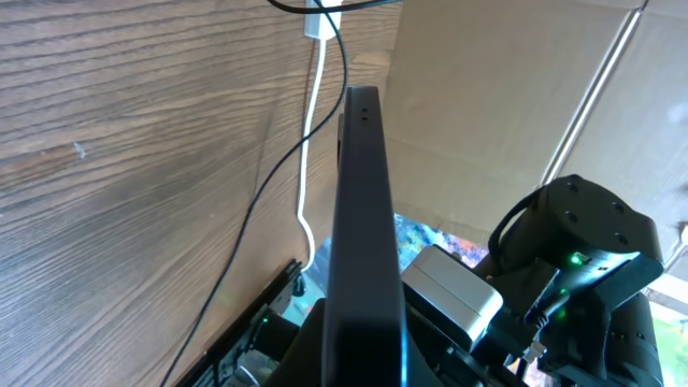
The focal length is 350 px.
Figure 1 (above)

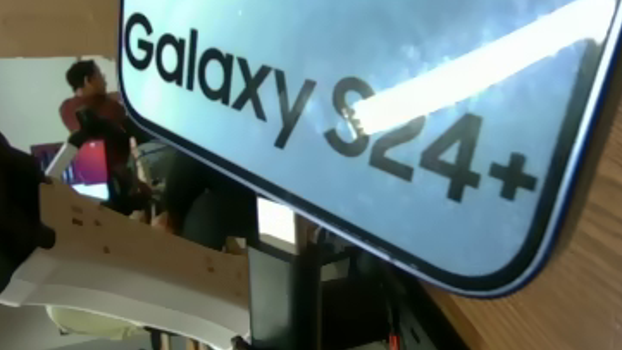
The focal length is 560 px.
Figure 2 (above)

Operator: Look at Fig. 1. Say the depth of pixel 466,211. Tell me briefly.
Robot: The camera is 93.5 cm from pixel 466,211.
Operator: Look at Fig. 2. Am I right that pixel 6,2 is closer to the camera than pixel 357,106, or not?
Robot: no
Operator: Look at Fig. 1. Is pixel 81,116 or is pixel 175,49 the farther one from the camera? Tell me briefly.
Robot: Pixel 175,49 is further away.
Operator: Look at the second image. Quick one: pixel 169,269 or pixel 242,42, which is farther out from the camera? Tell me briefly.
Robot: Pixel 169,269 is further.
